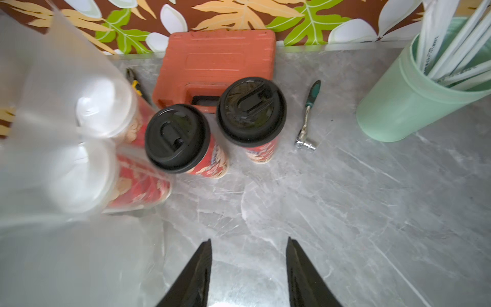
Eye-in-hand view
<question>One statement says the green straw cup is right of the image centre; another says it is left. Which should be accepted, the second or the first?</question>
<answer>The first.</answer>
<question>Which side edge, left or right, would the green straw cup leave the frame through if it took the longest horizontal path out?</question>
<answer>Left.</answer>
